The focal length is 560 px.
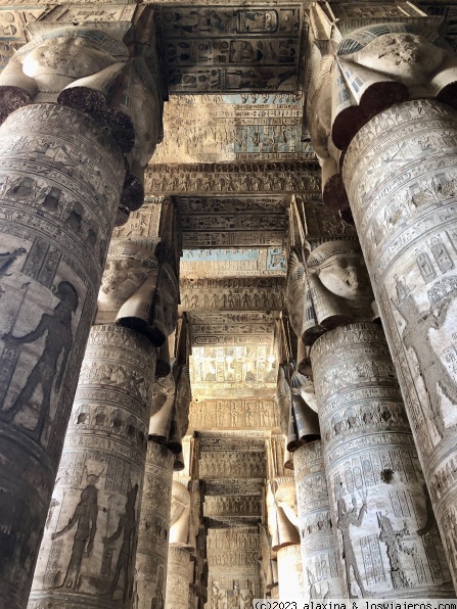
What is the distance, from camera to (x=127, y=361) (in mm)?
5467

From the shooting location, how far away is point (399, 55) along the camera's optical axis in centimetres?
385

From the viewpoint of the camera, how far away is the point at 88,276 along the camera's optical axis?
129 inches

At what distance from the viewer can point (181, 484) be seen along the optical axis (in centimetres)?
1008

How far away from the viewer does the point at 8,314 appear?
8.58ft

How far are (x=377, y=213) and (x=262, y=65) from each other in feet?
9.22

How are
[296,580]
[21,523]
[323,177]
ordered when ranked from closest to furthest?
[21,523] → [323,177] → [296,580]

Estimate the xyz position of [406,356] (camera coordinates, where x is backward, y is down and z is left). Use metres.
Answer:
(-2.84, 0.26, -0.91)

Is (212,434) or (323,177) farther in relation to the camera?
(212,434)

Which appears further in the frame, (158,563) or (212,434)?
(212,434)

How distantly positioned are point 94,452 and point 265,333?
18.2 feet

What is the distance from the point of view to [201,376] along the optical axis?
11879mm

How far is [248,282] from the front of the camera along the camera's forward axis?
977 centimetres

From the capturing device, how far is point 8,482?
219 centimetres

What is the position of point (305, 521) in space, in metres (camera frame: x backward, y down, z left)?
(-6.80, 2.66, -0.94)

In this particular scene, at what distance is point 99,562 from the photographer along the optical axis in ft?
14.4

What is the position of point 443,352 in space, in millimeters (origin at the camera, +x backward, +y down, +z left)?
(-2565, 219, -990)

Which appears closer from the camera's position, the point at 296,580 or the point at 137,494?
the point at 137,494

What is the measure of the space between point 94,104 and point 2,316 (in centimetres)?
197

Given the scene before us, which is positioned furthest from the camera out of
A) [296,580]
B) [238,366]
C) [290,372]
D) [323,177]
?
[238,366]

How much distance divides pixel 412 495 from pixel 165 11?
4.73 metres

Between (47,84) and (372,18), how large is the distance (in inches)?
108

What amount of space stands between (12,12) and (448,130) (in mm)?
4117
